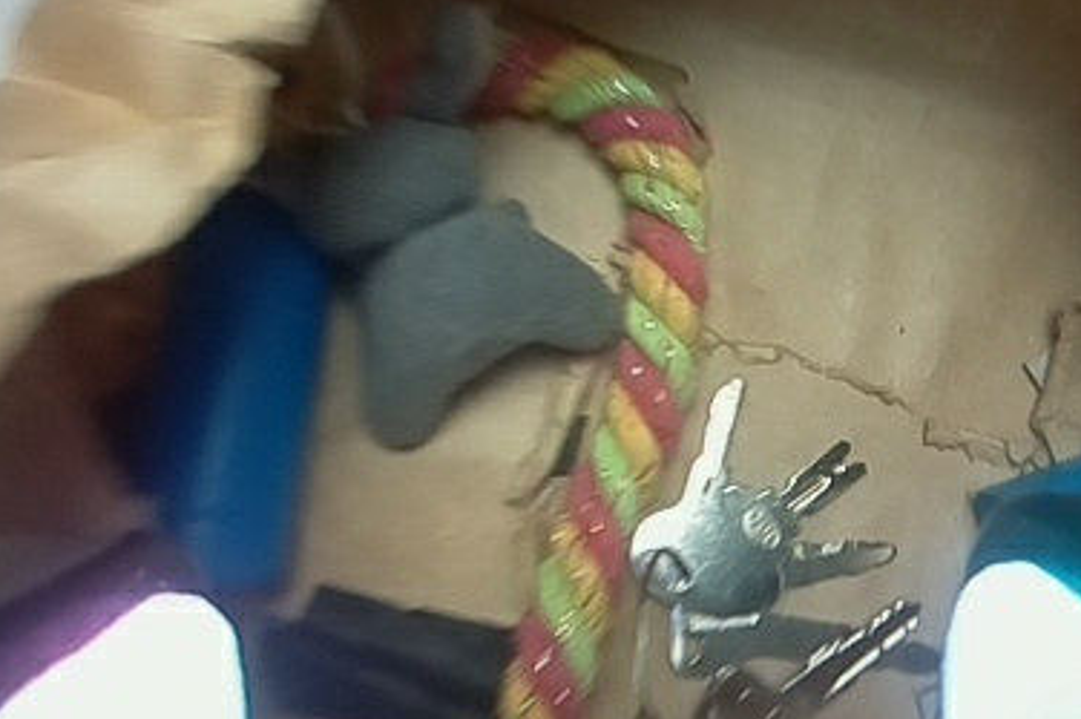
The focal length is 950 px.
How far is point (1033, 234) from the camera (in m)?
0.22
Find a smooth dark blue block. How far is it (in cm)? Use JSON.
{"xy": [222, 461], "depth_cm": 18.4}
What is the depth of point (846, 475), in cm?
21.2
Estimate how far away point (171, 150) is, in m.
0.12
